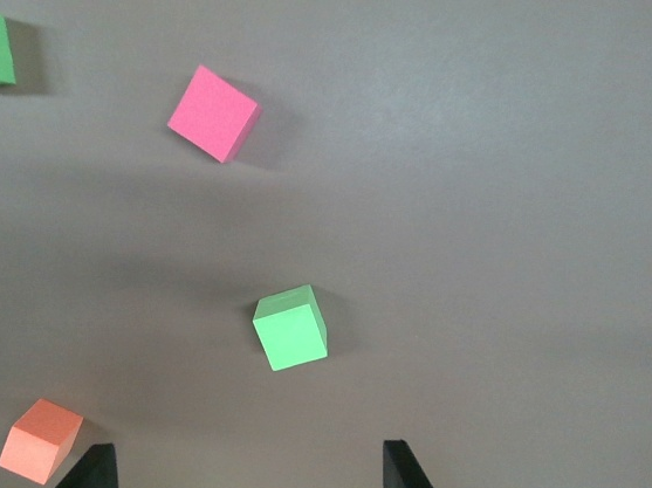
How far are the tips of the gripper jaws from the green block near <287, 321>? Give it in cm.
28.3 cm
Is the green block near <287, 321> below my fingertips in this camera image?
no
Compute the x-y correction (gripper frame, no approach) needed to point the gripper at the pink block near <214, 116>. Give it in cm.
left: 4.6 cm / up: 17.8 cm
